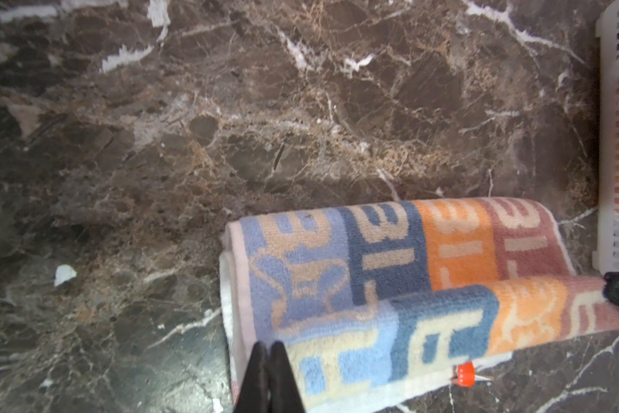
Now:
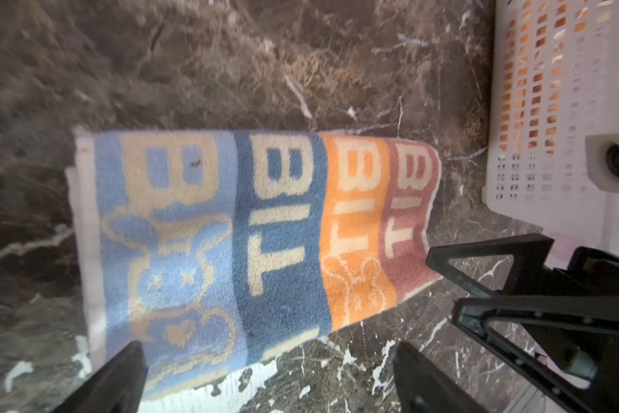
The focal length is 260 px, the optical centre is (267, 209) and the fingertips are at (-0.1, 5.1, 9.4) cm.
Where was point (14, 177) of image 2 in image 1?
[183, 276]
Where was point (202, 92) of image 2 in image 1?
[310, 195]
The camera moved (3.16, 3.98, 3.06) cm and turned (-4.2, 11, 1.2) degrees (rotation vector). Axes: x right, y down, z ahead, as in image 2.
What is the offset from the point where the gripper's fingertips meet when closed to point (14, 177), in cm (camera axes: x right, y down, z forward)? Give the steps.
In image 1: (183, 276)
Lens distortion: small
With the camera's turn undone = (183, 276) rotated by (4.2, -11, -1.2) degrees = (127, 263)
Shift in x = 127 − 14 = 113 px
Pixels from centre = 127 − 267 = -140 px
Depth = (focal length × move right − pixels from centre × move ahead) / shift = (260 × 3.16 − (-140) × 3.06) / 113 = (821.6 − (-428.4)) / 113 = 1250 / 113 = 11.1 cm
Right of the camera = (x − centre x) × depth / focal length = (14 − 267) × 11.1 / 260 = -10.8 cm
Down from the camera = (y − centre y) × depth / focal length = (177 − 209) × 11.1 / 260 = -1.4 cm
Offset = (right, down, depth) − fingertips = (-10.8, -1.4, 11.1) − (-0.1, 5.1, 9.4) = (-10.7, -6.5, 1.7) cm
Would closing now pinch that exact spot? no
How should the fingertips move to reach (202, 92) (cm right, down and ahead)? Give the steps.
In image 1: (310, 195)
Lens distortion: small, but non-square pixels can throw off triangulation
Depth ≈ 14.7 cm
Right of the camera ≈ -3.6 cm
Down from the camera ≈ -6.2 cm
Offset = (right, down, depth) − fingertips = (-3.6, -6.2, 14.7) − (-0.1, 5.1, 9.4) = (-3.5, -11.3, 5.3) cm
Would closing now pinch that exact spot? no
